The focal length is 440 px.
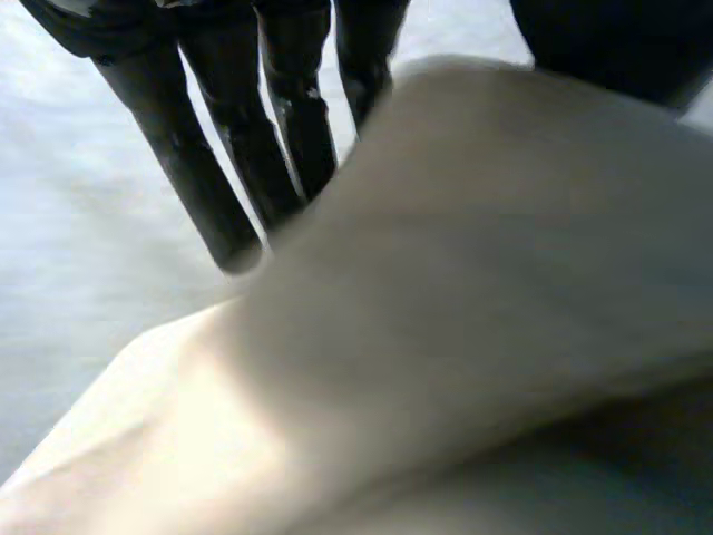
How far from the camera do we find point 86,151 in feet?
2.15

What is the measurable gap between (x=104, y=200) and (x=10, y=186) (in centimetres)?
12.0

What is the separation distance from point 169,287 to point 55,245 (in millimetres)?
163

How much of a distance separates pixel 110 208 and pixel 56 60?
10.93 inches

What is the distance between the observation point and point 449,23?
0.95m

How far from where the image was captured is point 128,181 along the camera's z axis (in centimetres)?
65.5

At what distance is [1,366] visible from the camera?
0.54 metres

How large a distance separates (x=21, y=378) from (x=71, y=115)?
1.297 feet

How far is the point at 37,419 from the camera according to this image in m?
0.53

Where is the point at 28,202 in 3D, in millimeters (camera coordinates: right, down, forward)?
(-463, -97, 609)

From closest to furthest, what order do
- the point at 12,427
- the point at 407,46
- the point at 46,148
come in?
the point at 12,427, the point at 46,148, the point at 407,46

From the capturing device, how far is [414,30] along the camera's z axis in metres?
0.92

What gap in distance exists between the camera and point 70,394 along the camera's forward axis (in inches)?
21.53

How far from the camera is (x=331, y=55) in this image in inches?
33.00

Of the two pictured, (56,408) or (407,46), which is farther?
(407,46)

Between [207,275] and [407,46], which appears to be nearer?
[207,275]

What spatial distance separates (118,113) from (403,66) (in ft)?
1.75

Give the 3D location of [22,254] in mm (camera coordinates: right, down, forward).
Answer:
(-452, -22, 585)

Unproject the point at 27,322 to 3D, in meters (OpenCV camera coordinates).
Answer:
(-0.427, 0.066, 0.560)

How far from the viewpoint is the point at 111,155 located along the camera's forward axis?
662 millimetres

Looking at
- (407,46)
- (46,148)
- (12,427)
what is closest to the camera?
(12,427)

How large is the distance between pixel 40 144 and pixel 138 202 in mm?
166
